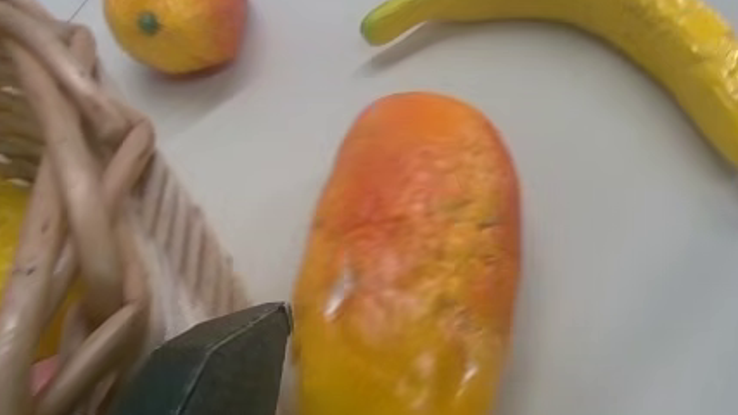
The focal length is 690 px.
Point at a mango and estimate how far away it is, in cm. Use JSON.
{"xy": [408, 306], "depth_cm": 14.3}
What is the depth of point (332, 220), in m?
0.166
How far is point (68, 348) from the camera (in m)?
0.095
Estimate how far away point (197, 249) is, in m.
0.139
